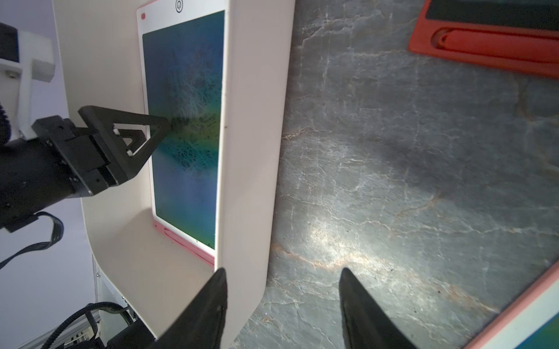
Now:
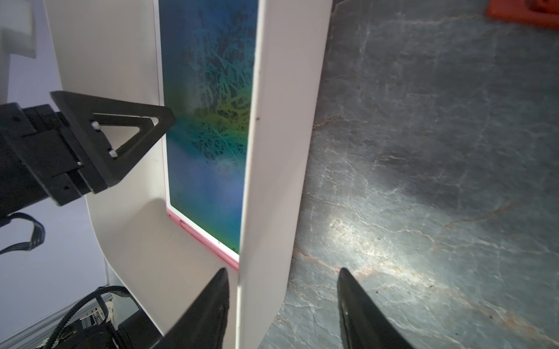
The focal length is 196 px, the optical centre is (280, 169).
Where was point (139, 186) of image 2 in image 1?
[133, 196]
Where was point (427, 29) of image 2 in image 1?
[370, 59]
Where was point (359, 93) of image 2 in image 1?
[324, 108]
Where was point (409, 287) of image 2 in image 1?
[375, 273]
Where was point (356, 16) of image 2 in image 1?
[319, 49]
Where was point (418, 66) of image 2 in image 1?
[366, 87]
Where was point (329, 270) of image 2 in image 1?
[309, 264]
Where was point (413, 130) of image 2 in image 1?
[366, 137]
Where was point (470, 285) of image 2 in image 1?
[421, 265]
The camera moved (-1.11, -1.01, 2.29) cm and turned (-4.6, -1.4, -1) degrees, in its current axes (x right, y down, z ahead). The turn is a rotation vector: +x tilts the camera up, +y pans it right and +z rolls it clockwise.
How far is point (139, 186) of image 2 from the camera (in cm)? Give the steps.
Match in image 1: (133, 196)
Lens distortion: small
Corrected for the turn = (133, 196) rotated by (4.6, 1.4, 1) degrees = (141, 177)
Parallax in y = 177 − 186 = -9 px, too small to triangulate
Estimated depth ≈ 26.3 cm
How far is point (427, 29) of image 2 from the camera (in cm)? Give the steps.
Match in image 1: (370, 59)
Lens distortion: small, but non-square pixels can throw off triangulation
Estimated depth ≈ 10.0 cm
